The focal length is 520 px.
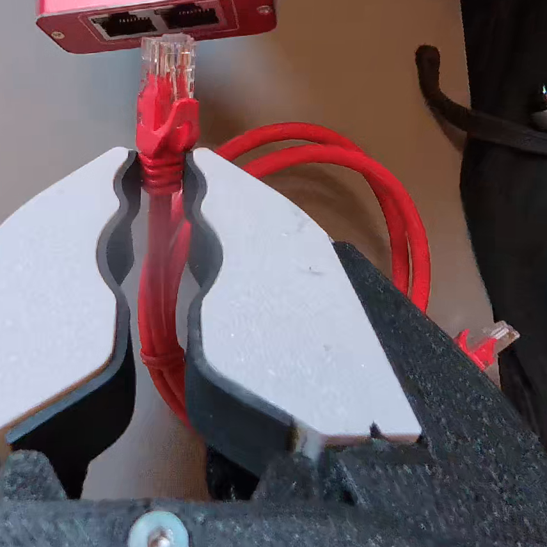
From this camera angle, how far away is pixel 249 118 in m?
0.207

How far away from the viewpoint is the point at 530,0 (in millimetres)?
283

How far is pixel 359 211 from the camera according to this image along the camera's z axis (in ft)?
0.788

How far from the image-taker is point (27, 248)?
85mm

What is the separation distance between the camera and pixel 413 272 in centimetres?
22.4

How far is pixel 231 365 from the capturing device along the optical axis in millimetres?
76
